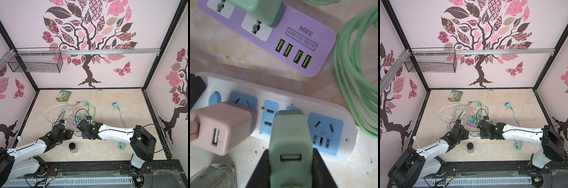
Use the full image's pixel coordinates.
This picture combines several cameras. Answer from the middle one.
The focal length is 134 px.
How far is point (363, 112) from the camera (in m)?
0.152
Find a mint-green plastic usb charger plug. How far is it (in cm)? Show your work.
Position in the image: (290, 131)
Edge pixels: (268, 157), (312, 157)
Apparent span = 312 - 268 = 44 px
Actual span: about 2.6 cm
Depth = focal length * actual span / apparent span = 134 * 2.6 / 44 = 7.9 cm
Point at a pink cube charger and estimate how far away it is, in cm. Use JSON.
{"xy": [223, 125], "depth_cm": 10.2}
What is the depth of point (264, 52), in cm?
17.3
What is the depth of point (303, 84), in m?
0.164
